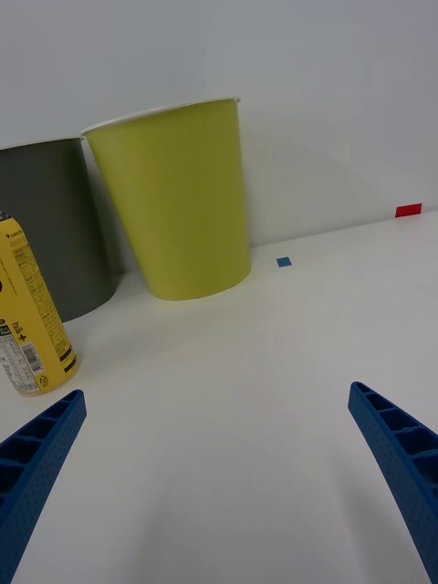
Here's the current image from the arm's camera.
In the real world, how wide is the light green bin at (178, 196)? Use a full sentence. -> The span of the light green bin at (178, 196) from edge to edge is 0.167 metres.
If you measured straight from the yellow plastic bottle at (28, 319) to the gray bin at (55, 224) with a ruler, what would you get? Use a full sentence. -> The 3D distance between the yellow plastic bottle and the gray bin at (55, 224) comes to 0.177 metres.
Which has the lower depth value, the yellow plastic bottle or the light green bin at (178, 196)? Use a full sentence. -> Of the two, the yellow plastic bottle and the light green bin at (178, 196), the one nearest the camera is the yellow plastic bottle.
